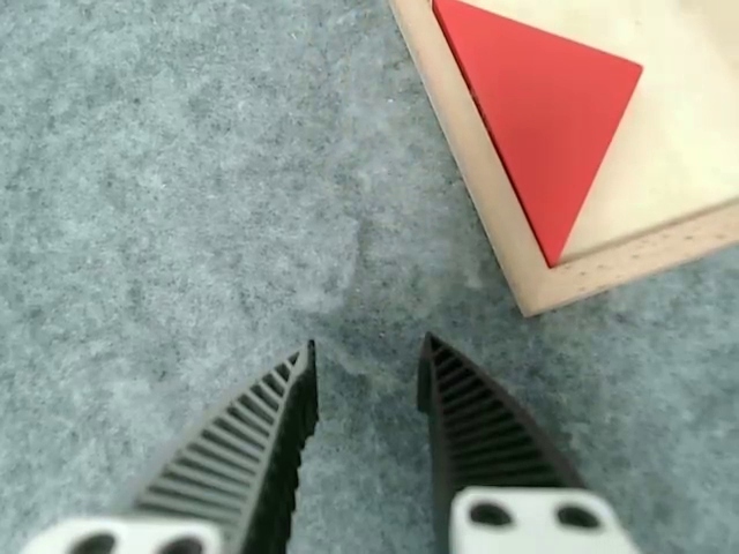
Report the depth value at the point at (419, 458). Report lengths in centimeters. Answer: 12.7 cm
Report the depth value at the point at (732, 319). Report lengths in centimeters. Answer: 12.4 cm
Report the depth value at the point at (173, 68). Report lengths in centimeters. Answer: 16.0 cm
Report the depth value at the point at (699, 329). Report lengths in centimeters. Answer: 12.5 cm
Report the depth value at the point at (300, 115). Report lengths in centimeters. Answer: 15.0 cm
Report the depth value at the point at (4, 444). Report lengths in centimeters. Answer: 14.2 cm
